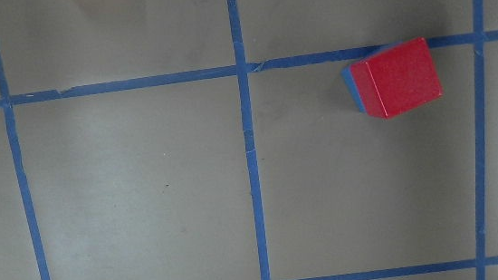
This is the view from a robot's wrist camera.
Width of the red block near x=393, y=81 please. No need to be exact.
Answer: It measures about 5 cm.
